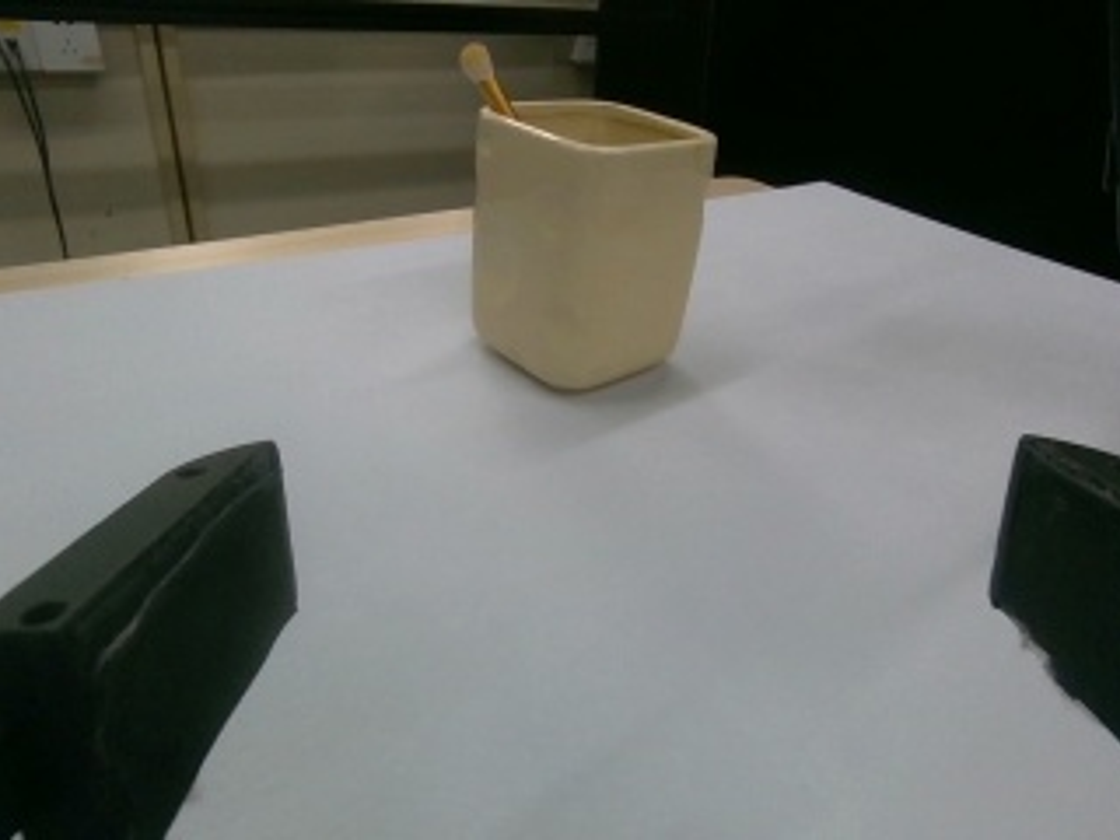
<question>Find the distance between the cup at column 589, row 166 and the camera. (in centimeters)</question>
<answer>Maybe 28.3 centimeters.</answer>
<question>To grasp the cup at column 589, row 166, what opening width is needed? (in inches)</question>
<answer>Best guess: 3.9 inches.</answer>
